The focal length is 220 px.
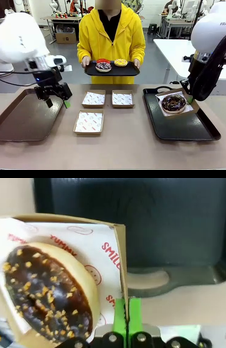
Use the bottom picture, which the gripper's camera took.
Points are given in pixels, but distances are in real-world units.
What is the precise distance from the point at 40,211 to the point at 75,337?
230 mm

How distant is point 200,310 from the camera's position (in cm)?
37.2

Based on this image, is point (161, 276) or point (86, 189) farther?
point (161, 276)

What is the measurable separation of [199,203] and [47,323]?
0.246 meters

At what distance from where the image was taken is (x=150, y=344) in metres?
0.099

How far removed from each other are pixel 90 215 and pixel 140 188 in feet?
0.262

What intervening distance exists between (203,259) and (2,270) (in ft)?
0.912

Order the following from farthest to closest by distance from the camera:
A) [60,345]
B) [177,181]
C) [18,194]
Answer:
[18,194] → [177,181] → [60,345]

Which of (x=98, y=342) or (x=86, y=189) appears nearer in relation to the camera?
(x=98, y=342)

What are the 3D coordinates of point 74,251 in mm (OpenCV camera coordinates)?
(-26, -8, 148)

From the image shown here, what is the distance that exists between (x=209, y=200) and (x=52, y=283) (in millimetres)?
245

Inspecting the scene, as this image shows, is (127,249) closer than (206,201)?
No

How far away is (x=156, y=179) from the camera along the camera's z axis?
0.906 feet

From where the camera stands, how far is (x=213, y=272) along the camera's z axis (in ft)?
1.055

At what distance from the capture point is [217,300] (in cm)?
36.0

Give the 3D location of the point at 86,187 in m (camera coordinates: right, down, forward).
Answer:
(-0.037, -0.103, 0.290)

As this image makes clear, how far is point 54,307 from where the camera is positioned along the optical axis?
152mm

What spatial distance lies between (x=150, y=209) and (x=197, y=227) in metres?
0.074

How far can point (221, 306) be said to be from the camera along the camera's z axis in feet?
1.201

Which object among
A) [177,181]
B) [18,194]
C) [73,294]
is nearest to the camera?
[73,294]

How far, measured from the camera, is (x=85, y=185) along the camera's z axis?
289 millimetres

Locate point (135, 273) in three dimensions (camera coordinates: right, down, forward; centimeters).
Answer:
(3.5, 1.6, 34.2)

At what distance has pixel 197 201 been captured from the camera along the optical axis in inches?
11.18
